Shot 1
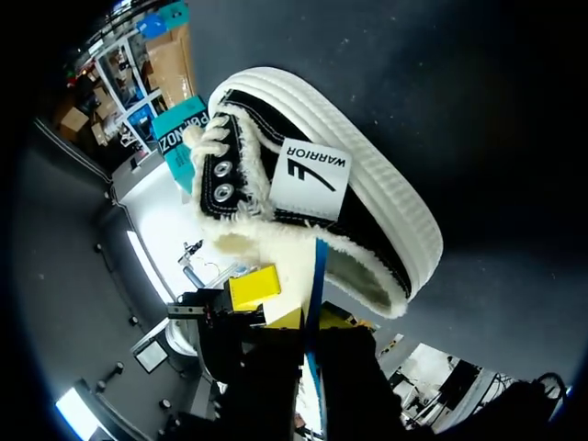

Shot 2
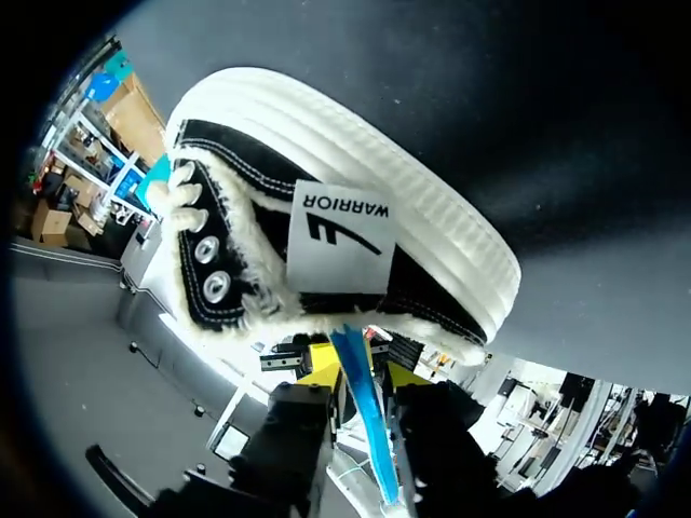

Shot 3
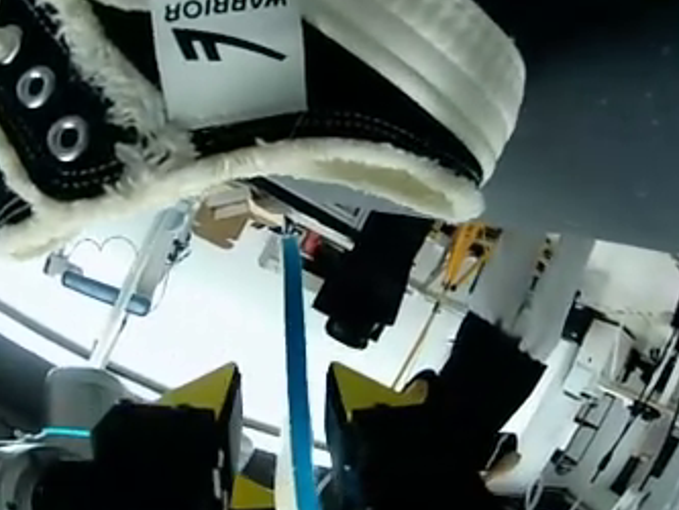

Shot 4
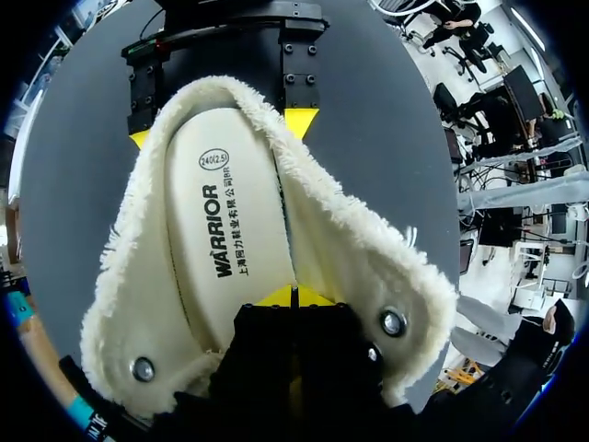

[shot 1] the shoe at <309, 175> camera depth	0.1 m
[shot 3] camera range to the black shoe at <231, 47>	0.1 m
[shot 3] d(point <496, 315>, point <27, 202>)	1.6 m
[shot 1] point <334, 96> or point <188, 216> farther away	point <188, 216>
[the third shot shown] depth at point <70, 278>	1.5 m
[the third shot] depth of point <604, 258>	2.5 m
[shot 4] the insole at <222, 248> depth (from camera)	0.1 m
